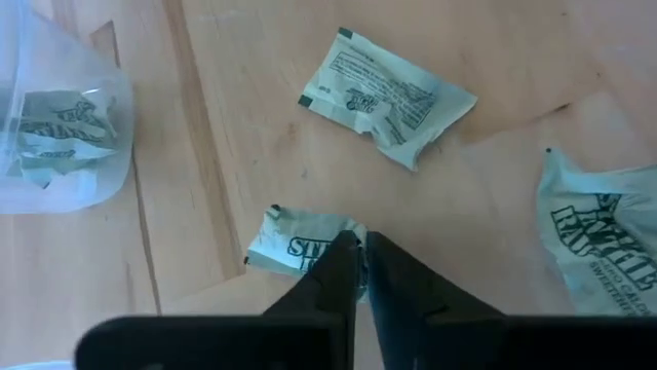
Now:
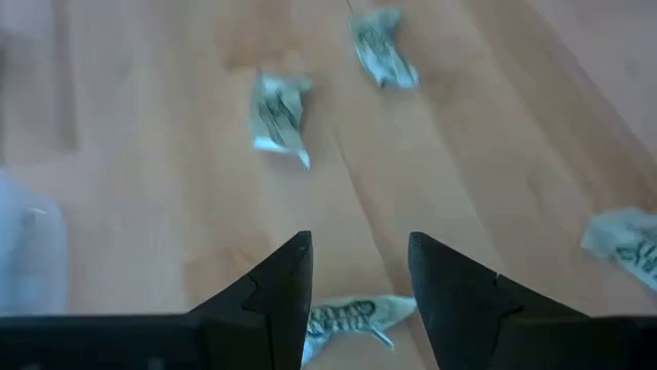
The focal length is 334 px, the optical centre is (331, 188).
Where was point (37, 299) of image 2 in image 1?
out of view
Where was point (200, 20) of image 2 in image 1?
[397, 49]
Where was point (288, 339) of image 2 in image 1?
on the gripper
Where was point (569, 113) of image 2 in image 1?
out of view
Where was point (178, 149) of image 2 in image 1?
hidden
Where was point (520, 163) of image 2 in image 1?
out of view
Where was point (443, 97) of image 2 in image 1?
out of view
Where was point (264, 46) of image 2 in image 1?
[531, 93]
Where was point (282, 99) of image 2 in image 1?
[615, 213]
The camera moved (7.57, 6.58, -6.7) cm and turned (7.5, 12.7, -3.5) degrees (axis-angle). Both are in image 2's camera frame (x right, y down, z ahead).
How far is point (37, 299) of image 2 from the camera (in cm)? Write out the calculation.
In image 1: out of view, so can't triangulate
Depth ≈ 15.2 cm
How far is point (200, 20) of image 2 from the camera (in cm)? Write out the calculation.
In image 1: (397, 49)
Lens distortion: small
Without the rotation = (397, 49) rotated by (-7.5, -12.7, 3.5) degrees = (327, 102)
Disparity in x = 327 − 200 = 127 px
Pixels from centre = 327 − 331 = -4 px
Depth = (focal length × move right − pixels from centre × move ahead) ÷ disparity = (334 × 7.57 − (-4) × (-6.7)) ÷ 127 = (2528.38 − 26.8) ÷ 127 = 2501.58 ÷ 127 = 19.7 cm
